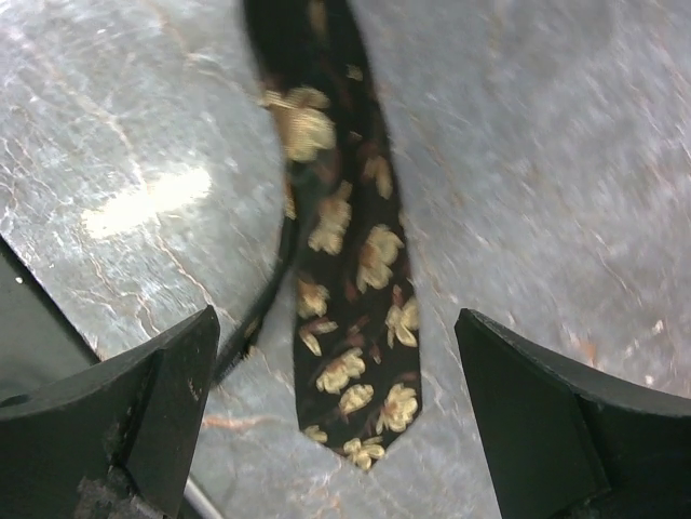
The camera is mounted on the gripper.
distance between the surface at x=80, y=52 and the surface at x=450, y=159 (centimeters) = 17
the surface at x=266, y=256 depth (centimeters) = 22
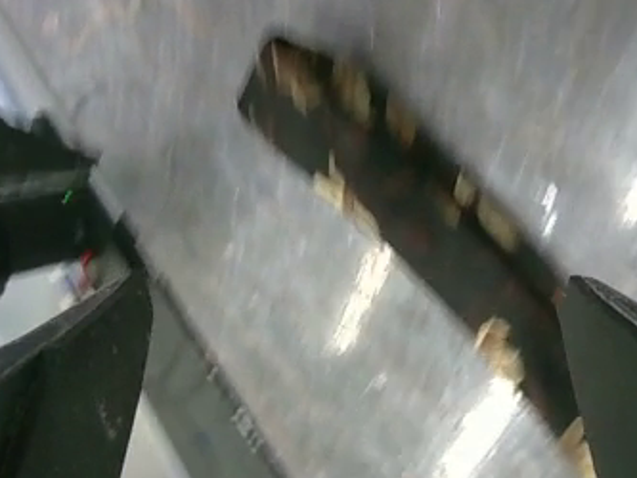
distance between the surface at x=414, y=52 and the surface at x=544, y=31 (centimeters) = 6
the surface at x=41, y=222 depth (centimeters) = 55
